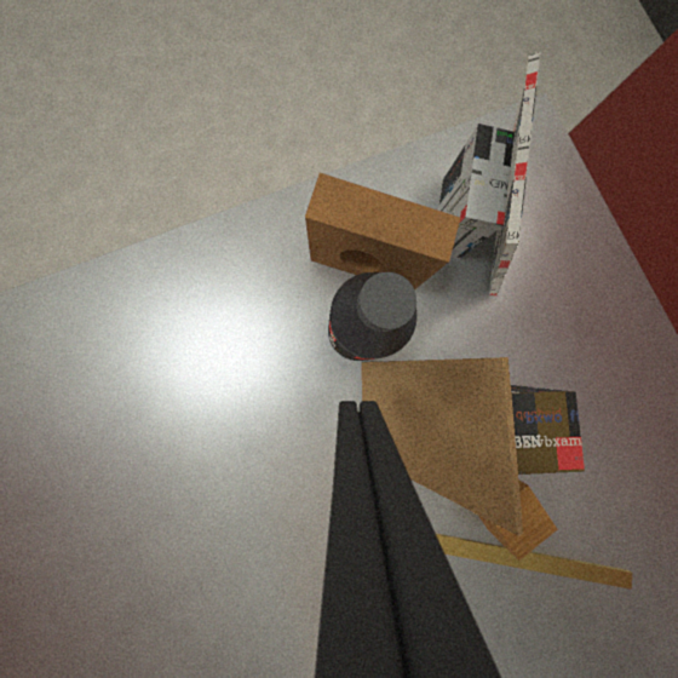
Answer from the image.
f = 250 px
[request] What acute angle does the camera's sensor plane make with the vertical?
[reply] About 83 degrees
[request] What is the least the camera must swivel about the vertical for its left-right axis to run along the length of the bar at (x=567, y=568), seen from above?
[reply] About 12 degrees
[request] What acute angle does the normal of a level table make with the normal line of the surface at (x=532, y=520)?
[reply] About 0 degrees
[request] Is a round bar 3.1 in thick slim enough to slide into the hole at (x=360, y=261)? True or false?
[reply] False
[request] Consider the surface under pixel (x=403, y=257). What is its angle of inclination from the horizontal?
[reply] About 90 degrees
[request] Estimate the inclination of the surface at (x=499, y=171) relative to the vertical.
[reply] About 90 degrees
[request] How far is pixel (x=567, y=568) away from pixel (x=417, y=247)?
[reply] About 13.1 in
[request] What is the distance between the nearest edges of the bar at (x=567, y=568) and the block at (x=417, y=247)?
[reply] About 8.9 in
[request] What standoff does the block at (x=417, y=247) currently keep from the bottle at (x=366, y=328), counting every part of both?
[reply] About 1.0 in
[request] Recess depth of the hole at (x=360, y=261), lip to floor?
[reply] About 0.7 in
